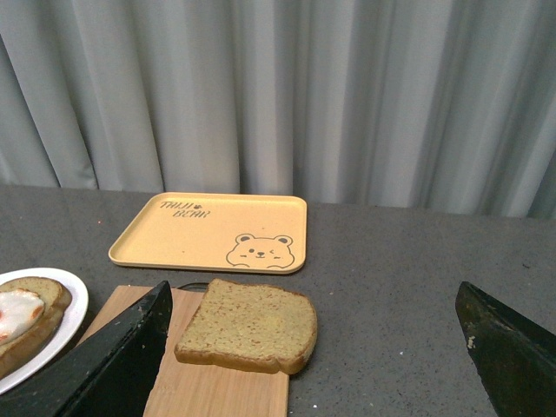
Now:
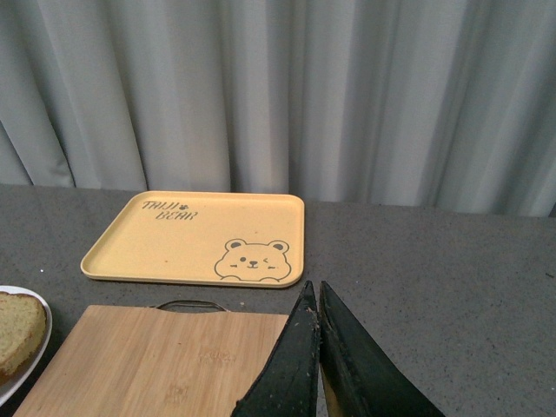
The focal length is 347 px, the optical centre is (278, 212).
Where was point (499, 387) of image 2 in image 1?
hidden
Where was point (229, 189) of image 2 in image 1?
[239, 191]
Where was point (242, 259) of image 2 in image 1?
[251, 250]
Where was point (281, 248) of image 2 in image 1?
[286, 241]
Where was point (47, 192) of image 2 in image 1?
[73, 193]
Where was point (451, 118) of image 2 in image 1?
[439, 127]
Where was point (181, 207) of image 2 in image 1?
[195, 206]
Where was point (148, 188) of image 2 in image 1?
[165, 190]
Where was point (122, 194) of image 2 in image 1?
[142, 195]
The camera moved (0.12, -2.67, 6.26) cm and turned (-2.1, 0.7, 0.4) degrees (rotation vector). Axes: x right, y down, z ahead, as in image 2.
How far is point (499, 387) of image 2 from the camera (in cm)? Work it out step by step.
Match in image 1: hidden, so can't triangulate
Depth ≈ 33.9 cm
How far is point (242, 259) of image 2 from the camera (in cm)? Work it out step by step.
Match in image 1: (251, 250)
Lens distortion: small
Without the rotation = (251, 250) rotated by (2.1, -0.7, -0.4) degrees = (247, 237)
Shift in y = 237 − 259 = -22 px
Pixels from centre = 237 − 212 = 25 px
Depth = (focal length × move down − pixels from centre × move ahead) / shift = (347 × (-2.67) − 25 × 6.26) / (-22) = (-926.49 − 156.5) / (-22) = -1082.99 / (-22) = 49.2 cm
